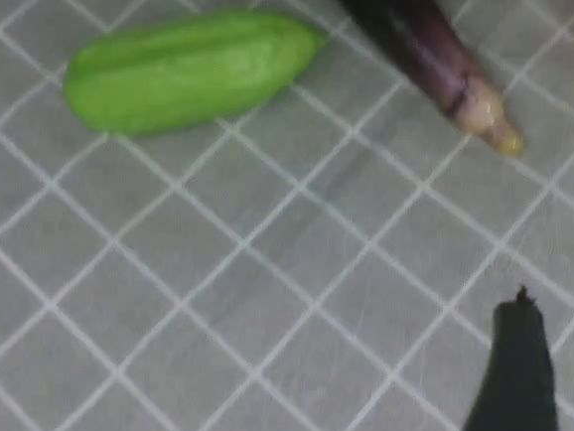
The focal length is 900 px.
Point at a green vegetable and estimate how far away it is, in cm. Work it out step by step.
Position in the image: (191, 71)
Endpoints: (65, 100), (326, 40)
Span in the image = √((326 - 65)² + (100 - 40)²) = 268 px
Actual span ≈ 13.0 cm
Depth = focal length · actual span / span in the image = 900 · 13.0 / 268 = 43.7 cm
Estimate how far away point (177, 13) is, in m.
0.501
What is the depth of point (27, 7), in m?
0.507
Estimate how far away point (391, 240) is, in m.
0.433
